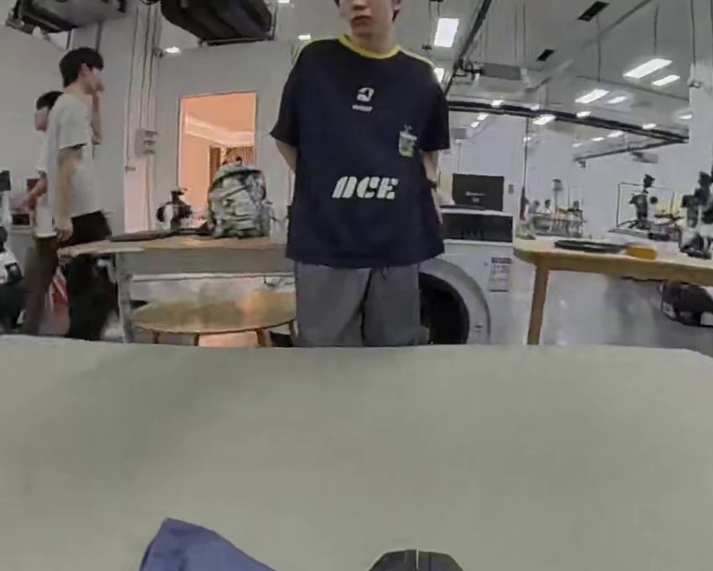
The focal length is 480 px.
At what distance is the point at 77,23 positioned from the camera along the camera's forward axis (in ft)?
16.405

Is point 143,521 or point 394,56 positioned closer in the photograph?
point 143,521

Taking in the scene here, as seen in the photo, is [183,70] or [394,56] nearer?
[394,56]

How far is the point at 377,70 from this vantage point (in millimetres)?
1239

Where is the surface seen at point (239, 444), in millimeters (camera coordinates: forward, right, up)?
(564, -150, -194)

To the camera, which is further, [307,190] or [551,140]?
[551,140]

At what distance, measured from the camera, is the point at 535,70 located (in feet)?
23.518

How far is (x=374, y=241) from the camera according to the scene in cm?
123.4

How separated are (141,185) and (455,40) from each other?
211.08 inches

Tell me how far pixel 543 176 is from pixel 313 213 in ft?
22.293

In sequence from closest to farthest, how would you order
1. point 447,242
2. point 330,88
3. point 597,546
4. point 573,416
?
point 597,546 → point 573,416 → point 330,88 → point 447,242

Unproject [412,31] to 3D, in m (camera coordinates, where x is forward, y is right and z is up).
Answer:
(6.900, 0.779, 4.040)

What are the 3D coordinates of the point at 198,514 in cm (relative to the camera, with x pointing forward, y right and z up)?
(42.1, -16.3, -22.0)

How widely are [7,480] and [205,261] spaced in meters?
1.263

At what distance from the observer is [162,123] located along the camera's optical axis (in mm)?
6145

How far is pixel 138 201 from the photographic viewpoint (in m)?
5.931

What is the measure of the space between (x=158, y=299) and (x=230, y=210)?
0.698 meters

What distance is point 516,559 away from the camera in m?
0.350

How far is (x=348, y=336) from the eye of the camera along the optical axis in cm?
123.3

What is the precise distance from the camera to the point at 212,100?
243.17 inches

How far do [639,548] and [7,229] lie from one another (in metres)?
4.413

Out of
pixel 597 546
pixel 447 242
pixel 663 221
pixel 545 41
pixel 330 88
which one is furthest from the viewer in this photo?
pixel 545 41

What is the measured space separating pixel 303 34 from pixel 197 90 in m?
1.674
